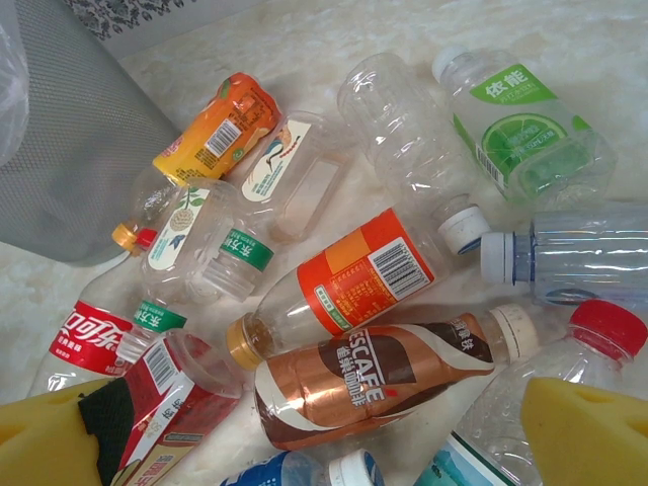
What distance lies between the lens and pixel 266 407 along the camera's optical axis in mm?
226

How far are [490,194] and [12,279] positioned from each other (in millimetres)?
558

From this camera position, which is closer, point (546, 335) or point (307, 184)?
point (546, 335)

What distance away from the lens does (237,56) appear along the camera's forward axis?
0.514 m

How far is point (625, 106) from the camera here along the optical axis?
0.936ft

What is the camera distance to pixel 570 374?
19.9 centimetres

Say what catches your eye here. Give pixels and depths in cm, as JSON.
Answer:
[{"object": "brown coffee bottle", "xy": [385, 380], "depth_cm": 21.7}, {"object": "green lime bottle", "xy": [516, 122], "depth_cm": 24.9}, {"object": "red cola bottle", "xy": [86, 338], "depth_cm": 31.6}, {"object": "orange-label bottle", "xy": [359, 278], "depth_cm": 24.4}]

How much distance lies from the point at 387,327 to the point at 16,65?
0.974 feet

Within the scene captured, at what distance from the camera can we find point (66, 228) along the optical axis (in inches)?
14.31

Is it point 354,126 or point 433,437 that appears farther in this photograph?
point 354,126

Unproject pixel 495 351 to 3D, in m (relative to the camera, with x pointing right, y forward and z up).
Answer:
(0.096, 0.221, -0.058)

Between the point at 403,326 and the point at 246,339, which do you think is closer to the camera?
the point at 403,326

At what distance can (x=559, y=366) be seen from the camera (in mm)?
203

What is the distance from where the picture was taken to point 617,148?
275mm

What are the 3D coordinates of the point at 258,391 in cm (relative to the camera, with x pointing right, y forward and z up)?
(-3.8, 23.1, -8.4)

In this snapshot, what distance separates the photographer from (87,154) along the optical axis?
0.343 m

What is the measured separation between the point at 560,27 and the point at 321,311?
1.042 ft

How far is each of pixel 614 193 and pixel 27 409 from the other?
1.048 ft
